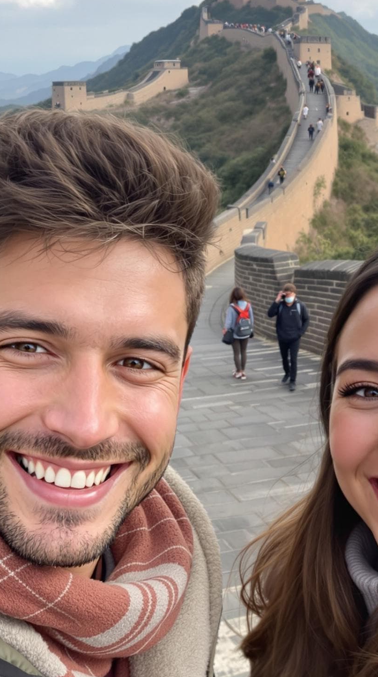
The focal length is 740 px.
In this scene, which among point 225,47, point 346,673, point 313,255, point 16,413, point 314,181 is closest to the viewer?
point 16,413

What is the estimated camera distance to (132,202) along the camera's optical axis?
1234mm

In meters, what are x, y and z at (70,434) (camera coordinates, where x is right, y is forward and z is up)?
(-0.17, 1.11, -0.14)

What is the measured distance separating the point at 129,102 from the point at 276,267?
45.0 meters

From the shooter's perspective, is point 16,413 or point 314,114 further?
point 314,114

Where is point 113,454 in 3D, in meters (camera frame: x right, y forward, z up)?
(-0.12, 1.17, -0.18)

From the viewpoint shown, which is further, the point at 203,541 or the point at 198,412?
the point at 198,412

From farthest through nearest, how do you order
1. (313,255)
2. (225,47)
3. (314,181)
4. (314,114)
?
(225,47) → (314,114) → (314,181) → (313,255)

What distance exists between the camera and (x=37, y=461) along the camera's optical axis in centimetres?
113

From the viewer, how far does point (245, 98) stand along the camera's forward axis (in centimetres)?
4653

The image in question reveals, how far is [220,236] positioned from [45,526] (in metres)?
0.95

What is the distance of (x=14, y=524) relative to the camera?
44.1 inches

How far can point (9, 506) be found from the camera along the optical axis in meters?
1.12

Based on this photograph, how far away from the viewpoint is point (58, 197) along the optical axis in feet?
3.86

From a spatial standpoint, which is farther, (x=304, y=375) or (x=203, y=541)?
(x=304, y=375)

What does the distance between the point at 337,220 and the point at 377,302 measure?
3007 centimetres

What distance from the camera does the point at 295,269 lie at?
10075 mm

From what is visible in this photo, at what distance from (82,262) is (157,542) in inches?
23.2

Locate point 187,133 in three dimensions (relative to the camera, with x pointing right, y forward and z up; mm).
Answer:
(-23, 44324, 11992)

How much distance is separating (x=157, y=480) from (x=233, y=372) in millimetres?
7329

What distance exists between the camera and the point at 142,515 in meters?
1.49

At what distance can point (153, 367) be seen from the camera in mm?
1221

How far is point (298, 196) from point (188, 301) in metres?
24.9
